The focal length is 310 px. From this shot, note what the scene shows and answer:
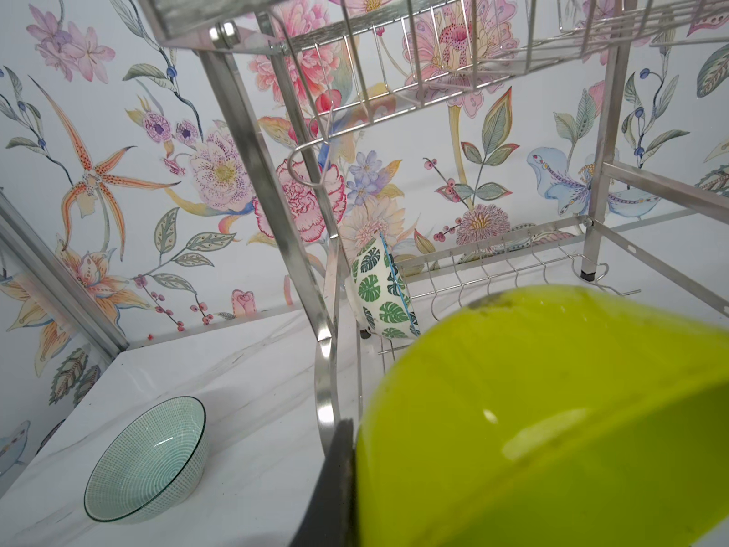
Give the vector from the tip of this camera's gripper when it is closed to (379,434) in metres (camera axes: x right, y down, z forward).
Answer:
(0.004, -0.016, -0.027)

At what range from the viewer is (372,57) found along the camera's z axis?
0.404 m

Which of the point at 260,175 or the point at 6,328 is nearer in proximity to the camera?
the point at 260,175

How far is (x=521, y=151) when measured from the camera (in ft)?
1.546

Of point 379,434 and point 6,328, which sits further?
point 6,328

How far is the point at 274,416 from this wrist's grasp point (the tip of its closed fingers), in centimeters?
31.8

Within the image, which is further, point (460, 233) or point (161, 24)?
point (460, 233)

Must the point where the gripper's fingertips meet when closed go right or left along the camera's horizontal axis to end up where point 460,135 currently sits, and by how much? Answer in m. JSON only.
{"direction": "right", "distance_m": 0.146}

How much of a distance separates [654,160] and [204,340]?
0.785 m

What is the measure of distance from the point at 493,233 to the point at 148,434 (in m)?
0.553

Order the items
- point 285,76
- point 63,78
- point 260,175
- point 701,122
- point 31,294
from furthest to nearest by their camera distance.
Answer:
point 31,294 > point 701,122 > point 63,78 > point 285,76 > point 260,175

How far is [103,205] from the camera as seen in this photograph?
489mm

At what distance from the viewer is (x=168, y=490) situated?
0.897ft

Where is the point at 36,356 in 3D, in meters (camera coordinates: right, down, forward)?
(-0.535, 0.127, 0.500)

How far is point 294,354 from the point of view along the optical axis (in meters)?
0.448

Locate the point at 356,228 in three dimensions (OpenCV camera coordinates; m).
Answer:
(-0.013, -0.072, 0.524)

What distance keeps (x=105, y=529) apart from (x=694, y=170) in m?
0.900

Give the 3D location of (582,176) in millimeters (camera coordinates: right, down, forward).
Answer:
(351, -147, 493)

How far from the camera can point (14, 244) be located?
1.578 ft

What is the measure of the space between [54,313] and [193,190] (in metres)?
0.333

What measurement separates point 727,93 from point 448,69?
39.9 cm

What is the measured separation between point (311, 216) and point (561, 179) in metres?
0.410

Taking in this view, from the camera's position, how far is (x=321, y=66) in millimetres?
409

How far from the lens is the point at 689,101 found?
0.437m

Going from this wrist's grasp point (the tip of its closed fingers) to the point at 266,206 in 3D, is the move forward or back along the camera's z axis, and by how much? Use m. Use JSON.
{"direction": "forward", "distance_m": 0.078}

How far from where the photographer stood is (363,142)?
0.459 m

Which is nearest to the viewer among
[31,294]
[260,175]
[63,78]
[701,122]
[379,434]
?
[379,434]
